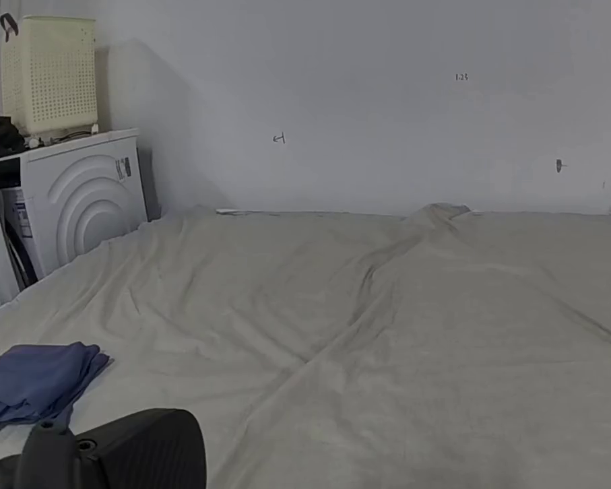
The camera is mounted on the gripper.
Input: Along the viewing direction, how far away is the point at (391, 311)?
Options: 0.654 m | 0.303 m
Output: 0.654 m
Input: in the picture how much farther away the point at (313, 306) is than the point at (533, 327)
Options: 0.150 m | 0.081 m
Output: 0.150 m
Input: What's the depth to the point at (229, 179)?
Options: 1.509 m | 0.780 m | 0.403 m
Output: 1.509 m
